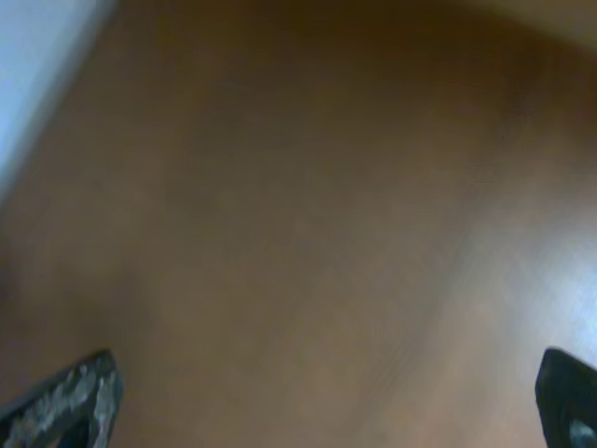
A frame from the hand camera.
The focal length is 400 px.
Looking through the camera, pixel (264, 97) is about 37.4 cm away.
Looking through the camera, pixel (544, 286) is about 31.5 cm away.
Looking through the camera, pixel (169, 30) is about 39.8 cm away.
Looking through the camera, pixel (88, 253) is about 37.8 cm away.
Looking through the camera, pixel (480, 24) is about 35.2 cm away.
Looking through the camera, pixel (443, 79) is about 35.1 cm away.
